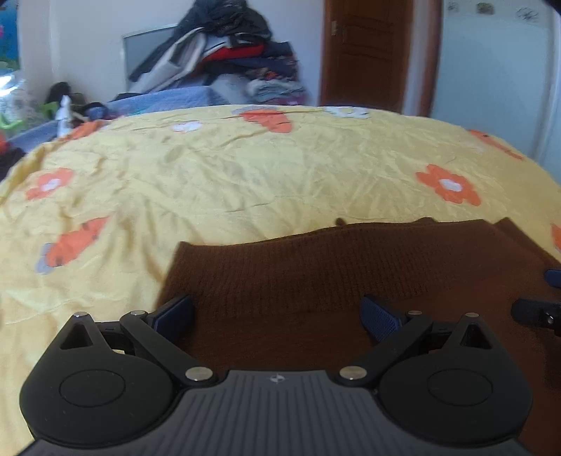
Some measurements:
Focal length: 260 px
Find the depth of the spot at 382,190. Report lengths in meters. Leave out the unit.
0.252
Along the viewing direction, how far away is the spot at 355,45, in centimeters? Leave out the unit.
177.0
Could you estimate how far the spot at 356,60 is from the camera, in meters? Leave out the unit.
1.866
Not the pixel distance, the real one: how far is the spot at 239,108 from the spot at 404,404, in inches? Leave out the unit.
21.9
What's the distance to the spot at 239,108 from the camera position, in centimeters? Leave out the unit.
50.1
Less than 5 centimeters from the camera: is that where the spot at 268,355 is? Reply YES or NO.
NO
